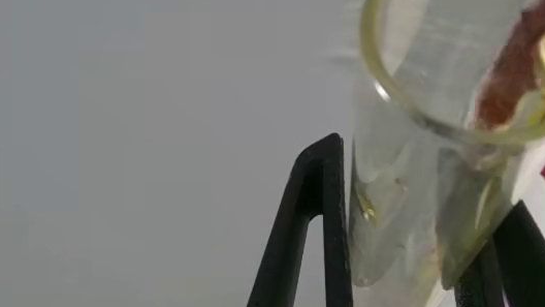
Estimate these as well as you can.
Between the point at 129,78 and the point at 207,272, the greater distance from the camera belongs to the point at 207,272.
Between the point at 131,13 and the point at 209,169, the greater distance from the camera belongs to the point at 209,169.
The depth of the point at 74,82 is 16 inches.
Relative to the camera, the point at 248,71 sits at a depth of 17 inches.
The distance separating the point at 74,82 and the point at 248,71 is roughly 4 inches.
